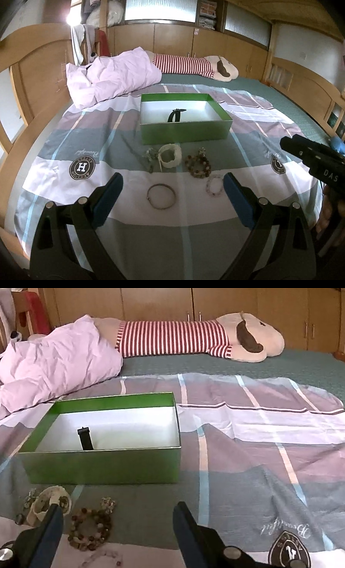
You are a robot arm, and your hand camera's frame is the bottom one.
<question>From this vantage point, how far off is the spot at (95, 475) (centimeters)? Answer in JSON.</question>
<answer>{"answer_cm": 36.2}</answer>
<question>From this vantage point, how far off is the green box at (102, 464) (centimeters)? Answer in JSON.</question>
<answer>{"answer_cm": 35.0}</answer>
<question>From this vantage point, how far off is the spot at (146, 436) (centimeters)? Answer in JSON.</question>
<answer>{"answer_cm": 49.6}</answer>
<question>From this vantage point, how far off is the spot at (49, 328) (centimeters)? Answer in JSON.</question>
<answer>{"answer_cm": 114.8}</answer>
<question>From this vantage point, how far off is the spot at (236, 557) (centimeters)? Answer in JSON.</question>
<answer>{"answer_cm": 7.4}</answer>
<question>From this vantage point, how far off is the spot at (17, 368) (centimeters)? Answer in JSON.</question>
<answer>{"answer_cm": 64.2}</answer>
